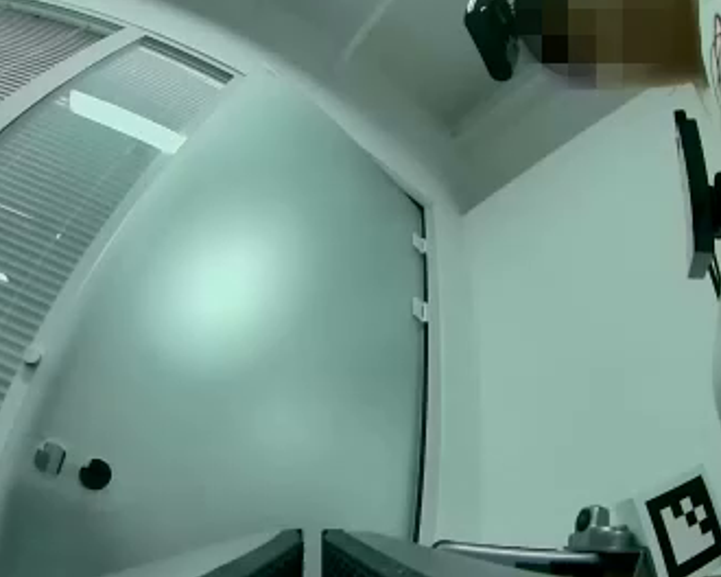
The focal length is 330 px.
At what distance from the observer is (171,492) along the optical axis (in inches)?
14.72

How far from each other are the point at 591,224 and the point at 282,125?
1.03 metres

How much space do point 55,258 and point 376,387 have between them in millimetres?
712

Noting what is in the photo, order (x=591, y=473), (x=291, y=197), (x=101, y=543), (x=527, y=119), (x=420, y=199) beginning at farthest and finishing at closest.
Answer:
(x=527, y=119) > (x=420, y=199) > (x=291, y=197) > (x=591, y=473) > (x=101, y=543)

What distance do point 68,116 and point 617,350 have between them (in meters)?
1.45

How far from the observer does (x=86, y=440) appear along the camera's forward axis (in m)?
0.34

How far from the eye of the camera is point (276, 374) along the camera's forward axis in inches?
23.50

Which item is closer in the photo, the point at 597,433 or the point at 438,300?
the point at 597,433

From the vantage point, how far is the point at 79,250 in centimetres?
47.4

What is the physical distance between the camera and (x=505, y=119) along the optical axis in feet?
6.62

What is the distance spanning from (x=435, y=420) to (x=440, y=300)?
1.349ft

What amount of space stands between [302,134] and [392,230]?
435 mm

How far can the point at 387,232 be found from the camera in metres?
1.11

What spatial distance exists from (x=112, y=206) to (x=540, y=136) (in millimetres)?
1939

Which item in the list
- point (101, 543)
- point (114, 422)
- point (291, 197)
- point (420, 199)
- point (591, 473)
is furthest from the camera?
point (420, 199)

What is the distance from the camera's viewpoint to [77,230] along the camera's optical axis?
0.49 meters

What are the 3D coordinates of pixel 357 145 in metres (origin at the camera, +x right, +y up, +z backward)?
(-0.004, 0.556, -1.292)

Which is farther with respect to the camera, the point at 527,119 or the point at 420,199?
the point at 527,119

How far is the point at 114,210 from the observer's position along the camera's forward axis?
0.55m

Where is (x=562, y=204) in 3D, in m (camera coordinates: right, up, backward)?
(0.724, 0.326, -1.153)

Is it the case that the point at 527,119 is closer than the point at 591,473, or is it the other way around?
the point at 591,473

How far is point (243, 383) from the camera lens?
21.43 inches

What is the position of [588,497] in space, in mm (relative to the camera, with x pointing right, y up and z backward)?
(545, -437, -593)
